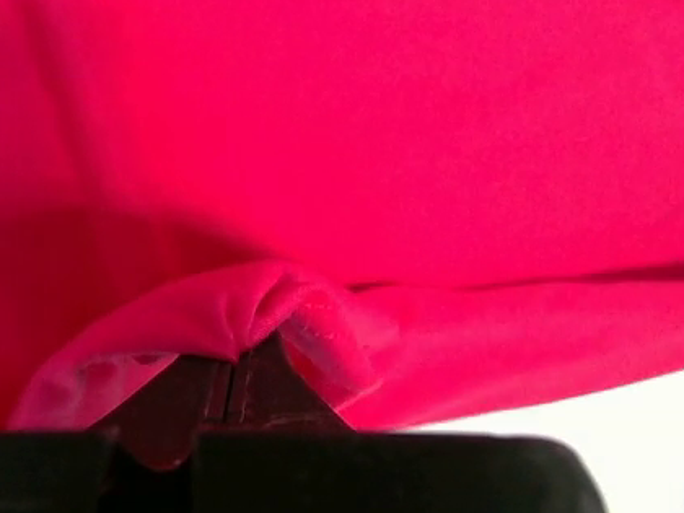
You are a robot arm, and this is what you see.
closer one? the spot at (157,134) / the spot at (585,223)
spot at (157,134)
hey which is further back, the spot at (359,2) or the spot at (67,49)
spot at (359,2)
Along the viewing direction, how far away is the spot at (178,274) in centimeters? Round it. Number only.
22
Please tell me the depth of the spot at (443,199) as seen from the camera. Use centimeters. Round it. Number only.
27
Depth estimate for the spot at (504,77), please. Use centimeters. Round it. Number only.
26
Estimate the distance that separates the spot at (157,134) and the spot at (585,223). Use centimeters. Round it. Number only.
21
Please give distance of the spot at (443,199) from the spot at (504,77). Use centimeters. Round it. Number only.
5
